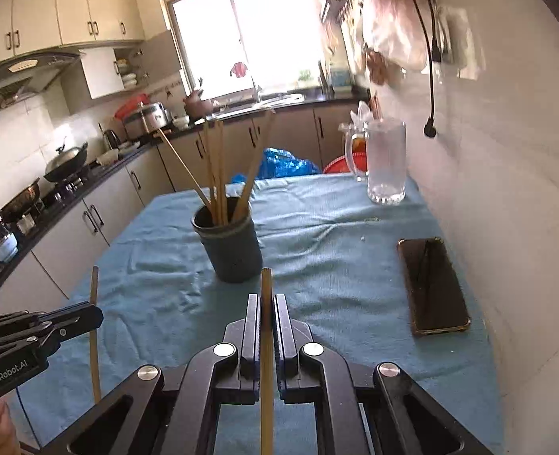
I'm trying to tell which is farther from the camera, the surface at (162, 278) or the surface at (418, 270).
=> surface at (162, 278)
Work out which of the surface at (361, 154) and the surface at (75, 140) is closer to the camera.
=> surface at (361, 154)
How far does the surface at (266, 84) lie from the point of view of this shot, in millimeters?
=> 1770
